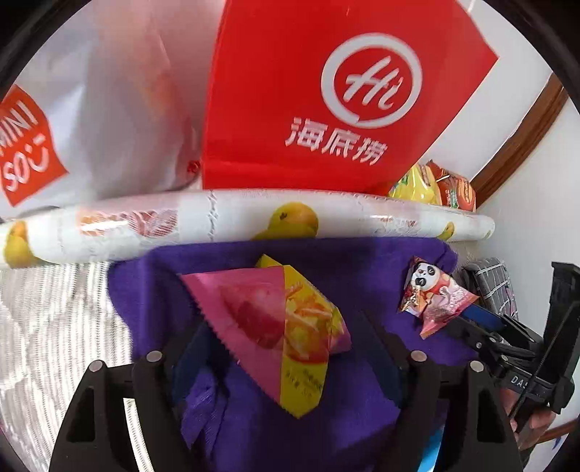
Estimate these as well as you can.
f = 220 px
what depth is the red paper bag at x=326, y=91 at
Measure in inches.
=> Maybe 5.0 in.
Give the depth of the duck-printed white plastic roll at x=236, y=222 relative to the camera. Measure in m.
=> Somewhere near 0.150 m.
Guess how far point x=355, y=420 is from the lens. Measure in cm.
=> Looks like 14.7 cm.
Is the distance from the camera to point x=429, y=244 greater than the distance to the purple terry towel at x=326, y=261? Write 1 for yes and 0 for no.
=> 1
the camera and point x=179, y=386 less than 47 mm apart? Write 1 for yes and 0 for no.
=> 0
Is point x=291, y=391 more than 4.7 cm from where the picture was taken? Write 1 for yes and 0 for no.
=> 1
